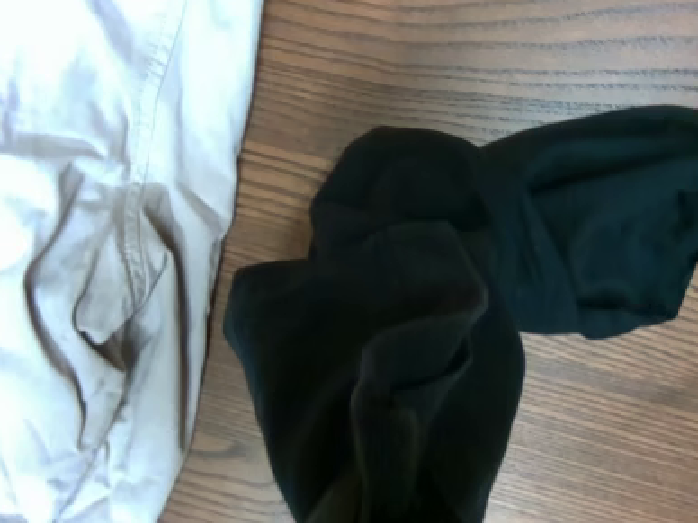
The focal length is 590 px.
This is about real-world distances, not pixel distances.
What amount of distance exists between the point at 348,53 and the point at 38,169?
0.15 metres

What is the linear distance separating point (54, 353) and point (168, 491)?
10.6cm

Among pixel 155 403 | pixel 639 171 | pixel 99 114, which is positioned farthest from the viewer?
pixel 155 403

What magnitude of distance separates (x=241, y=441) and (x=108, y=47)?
20.8 centimetres

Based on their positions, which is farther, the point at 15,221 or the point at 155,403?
the point at 155,403

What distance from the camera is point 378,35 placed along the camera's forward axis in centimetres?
28.3

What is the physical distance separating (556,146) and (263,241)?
0.15 metres

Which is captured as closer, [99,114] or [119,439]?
[99,114]

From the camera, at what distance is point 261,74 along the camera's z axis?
0.966 ft

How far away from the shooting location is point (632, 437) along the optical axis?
0.29 m

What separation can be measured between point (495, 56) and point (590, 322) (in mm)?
136

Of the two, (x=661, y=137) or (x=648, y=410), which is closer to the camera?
(x=661, y=137)

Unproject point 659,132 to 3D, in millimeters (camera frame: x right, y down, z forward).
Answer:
(143, -60, 260)

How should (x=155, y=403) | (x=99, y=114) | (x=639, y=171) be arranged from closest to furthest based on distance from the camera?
(x=639, y=171) → (x=99, y=114) → (x=155, y=403)

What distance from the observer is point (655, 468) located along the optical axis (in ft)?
0.96

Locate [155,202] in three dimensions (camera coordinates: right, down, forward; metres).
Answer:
(-0.092, -0.028, 0.290)

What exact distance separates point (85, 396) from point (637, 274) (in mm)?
272

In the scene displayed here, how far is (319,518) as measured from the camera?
71 mm

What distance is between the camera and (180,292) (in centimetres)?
29.9

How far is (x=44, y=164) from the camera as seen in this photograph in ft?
0.89

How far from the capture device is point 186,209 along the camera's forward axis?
11.49 inches

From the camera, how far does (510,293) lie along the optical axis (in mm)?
273

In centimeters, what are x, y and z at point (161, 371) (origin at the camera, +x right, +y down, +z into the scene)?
(-9.5, 5.6, 30.3)
